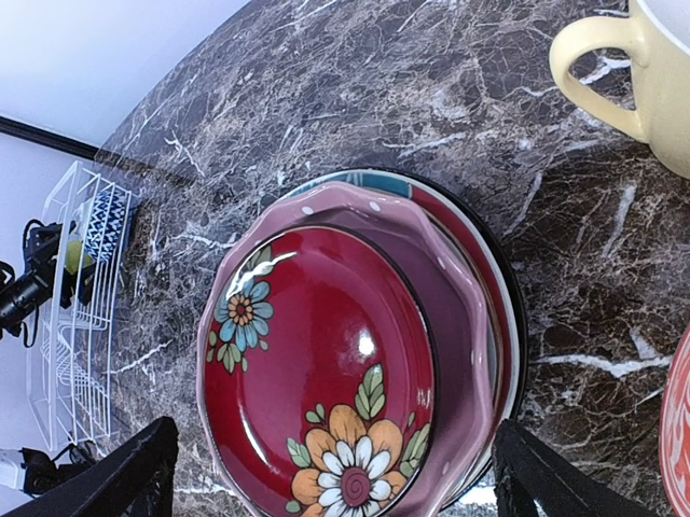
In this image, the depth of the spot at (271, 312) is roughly 21 cm.
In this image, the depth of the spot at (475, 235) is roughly 16 cm.
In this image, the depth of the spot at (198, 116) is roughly 43 cm.
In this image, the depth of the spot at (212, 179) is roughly 38 cm.
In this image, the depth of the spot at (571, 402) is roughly 15 cm.
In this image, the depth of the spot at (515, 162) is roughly 19 cm.
